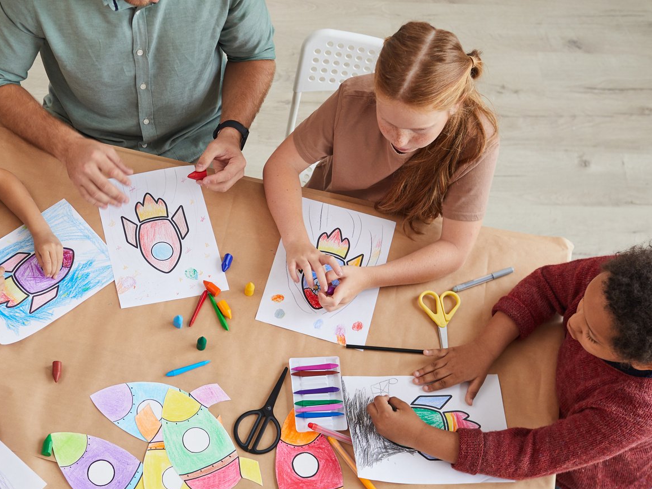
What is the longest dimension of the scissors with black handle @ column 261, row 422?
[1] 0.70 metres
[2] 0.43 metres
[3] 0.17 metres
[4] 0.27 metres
3
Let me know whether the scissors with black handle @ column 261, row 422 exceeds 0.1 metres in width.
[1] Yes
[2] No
2
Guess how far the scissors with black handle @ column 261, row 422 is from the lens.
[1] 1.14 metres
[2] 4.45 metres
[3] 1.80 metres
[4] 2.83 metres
3
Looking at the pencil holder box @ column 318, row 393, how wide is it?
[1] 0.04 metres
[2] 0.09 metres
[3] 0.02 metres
2
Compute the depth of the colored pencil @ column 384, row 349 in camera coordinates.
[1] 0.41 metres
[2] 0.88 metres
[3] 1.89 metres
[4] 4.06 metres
3
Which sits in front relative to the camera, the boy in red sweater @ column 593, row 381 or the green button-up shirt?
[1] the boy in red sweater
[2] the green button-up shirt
1
